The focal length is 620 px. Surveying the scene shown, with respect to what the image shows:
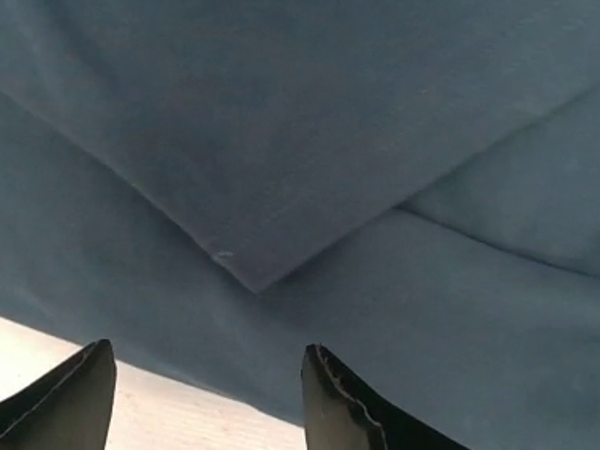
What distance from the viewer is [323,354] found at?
0.13m

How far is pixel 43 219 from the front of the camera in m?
0.18

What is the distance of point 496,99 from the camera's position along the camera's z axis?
159 millimetres

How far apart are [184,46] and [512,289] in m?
0.11

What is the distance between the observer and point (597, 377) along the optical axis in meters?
0.18

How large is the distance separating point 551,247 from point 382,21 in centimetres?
7.4

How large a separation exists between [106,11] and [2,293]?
3.77 inches

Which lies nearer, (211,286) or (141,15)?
(141,15)

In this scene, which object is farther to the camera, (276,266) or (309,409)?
(276,266)

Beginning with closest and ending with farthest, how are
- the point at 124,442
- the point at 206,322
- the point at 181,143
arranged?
the point at 181,143 < the point at 206,322 < the point at 124,442

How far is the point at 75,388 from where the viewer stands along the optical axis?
10.5cm

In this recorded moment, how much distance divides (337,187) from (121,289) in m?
0.07

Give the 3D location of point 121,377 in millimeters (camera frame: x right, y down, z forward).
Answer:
(-61, 52, 203)

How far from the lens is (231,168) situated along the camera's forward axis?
16.9 centimetres

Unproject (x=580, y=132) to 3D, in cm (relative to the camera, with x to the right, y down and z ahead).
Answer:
(6.7, -2.2, 16.0)

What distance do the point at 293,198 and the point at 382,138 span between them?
0.091ft

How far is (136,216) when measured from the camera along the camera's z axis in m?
0.18

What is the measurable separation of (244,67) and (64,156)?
0.06m

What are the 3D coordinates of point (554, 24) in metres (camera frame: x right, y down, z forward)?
(0.057, -0.045, 0.153)

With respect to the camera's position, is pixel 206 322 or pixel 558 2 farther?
pixel 206 322

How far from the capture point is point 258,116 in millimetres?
163

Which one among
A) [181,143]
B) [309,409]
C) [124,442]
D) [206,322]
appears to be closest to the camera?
[309,409]

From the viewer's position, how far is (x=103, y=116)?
165mm
